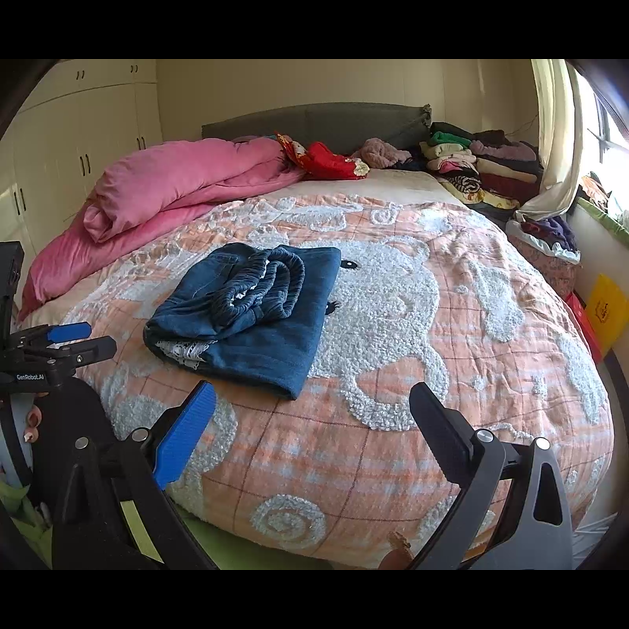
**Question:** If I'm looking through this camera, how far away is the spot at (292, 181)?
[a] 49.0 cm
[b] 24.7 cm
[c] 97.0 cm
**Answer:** [c] 97.0 cm

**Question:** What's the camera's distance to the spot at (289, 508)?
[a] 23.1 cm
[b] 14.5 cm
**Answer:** [b] 14.5 cm

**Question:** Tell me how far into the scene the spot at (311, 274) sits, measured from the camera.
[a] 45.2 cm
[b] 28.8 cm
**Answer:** [b] 28.8 cm

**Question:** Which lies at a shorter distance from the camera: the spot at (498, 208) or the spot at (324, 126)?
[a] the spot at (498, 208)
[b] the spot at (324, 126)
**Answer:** [a] the spot at (498, 208)

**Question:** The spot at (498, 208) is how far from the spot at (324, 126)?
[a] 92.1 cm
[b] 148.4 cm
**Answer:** [b] 148.4 cm

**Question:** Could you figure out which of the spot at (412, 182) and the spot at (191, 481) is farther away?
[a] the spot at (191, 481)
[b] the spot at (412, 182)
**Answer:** [b] the spot at (412, 182)

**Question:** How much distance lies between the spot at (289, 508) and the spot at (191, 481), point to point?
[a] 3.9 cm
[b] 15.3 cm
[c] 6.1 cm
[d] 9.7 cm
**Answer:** [d] 9.7 cm

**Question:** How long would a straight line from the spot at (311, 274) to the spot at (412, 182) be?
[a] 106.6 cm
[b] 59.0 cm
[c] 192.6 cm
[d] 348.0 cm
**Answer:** [a] 106.6 cm

